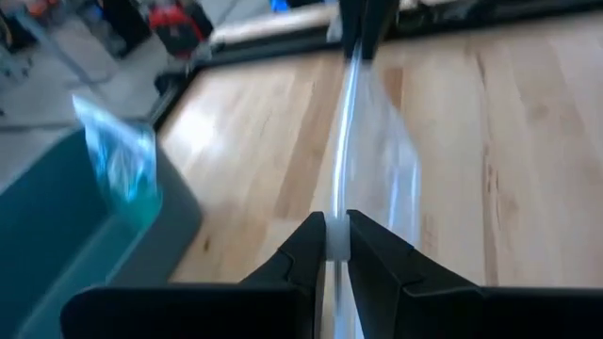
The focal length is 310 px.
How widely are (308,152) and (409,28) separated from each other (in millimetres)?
265

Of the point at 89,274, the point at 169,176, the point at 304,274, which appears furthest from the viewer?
the point at 89,274

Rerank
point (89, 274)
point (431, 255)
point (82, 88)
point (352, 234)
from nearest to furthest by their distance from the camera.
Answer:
point (352, 234) < point (431, 255) < point (89, 274) < point (82, 88)

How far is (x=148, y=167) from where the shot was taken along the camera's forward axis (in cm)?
28.7

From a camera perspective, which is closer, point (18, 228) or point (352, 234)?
point (352, 234)

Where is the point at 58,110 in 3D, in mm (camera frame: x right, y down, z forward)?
(-2324, -583, 2871)

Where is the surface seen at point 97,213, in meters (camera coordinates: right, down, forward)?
(-0.276, 0.055, 0.406)

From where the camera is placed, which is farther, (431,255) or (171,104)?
(171,104)

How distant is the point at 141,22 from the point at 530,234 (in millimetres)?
3971

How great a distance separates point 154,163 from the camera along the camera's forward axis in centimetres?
28.4

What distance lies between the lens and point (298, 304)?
0.03 meters

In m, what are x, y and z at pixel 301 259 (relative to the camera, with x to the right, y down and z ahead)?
(-0.001, 0.020, 0.068)

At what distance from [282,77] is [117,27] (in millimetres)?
3469

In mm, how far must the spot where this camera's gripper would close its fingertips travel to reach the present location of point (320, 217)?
14

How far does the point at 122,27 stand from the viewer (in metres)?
3.16

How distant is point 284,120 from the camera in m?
0.46

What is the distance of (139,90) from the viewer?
260.9 centimetres

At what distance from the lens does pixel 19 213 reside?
0.34 m

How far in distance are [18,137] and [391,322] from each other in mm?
3792

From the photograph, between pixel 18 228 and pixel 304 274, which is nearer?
pixel 304 274

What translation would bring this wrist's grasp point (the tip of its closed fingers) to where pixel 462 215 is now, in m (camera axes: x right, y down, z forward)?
(0.141, 0.022, 0.179)

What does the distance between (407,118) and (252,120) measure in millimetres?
231

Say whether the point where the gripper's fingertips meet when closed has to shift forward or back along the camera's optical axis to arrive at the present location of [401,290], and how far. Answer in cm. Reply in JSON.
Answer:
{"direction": "back", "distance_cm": 5.3}

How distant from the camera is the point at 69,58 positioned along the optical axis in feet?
10.03

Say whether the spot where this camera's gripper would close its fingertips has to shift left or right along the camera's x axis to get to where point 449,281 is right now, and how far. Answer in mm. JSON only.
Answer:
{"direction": "right", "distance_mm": 18}

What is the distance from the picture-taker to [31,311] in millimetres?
357

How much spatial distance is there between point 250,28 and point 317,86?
295 mm
